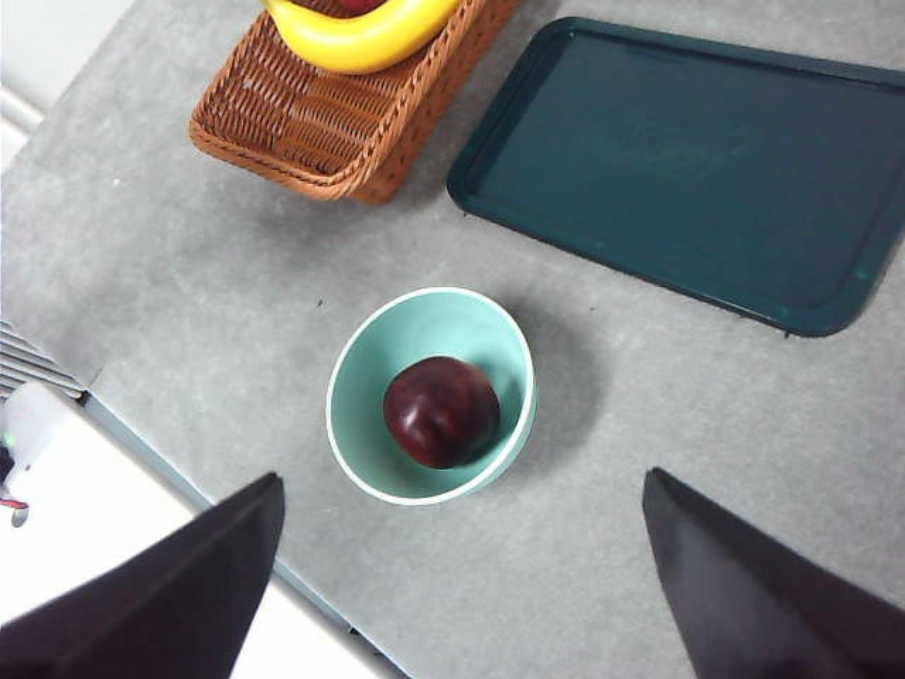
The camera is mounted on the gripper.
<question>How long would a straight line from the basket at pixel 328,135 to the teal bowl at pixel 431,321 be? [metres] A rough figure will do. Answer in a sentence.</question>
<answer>Between the basket at pixel 328,135 and the teal bowl at pixel 431,321, the distance is 0.22 m.</answer>
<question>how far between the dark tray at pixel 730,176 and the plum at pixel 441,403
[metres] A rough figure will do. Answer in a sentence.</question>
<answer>The real-world distance between the dark tray at pixel 730,176 and the plum at pixel 441,403 is approximately 0.21 m.</answer>
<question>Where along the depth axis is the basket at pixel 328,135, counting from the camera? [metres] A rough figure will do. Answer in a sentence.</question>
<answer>Relative to the camera, the basket at pixel 328,135 sits at a depth of 0.51 m.</answer>
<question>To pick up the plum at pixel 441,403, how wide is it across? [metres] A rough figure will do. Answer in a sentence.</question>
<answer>The true width of the plum at pixel 441,403 is 0.06 m.</answer>
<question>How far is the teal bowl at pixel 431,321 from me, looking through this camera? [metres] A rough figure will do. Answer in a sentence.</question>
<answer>The z-distance from the camera to the teal bowl at pixel 431,321 is 0.38 m.</answer>
